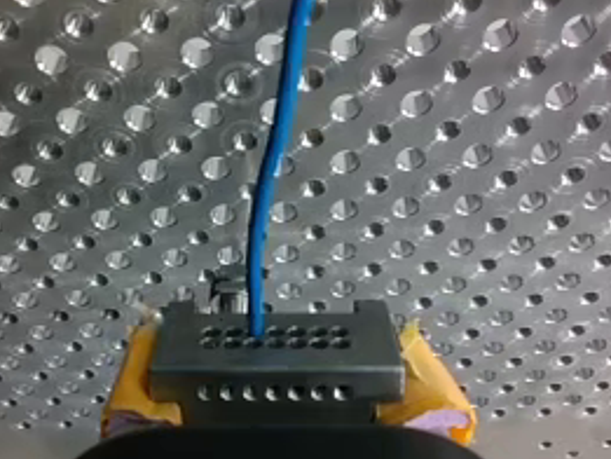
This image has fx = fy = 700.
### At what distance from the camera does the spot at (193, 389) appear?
114 millimeters

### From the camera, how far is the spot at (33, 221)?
237 millimeters

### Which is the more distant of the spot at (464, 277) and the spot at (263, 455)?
The spot at (464, 277)

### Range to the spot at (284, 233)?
243 millimeters

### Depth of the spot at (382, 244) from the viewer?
248 millimeters

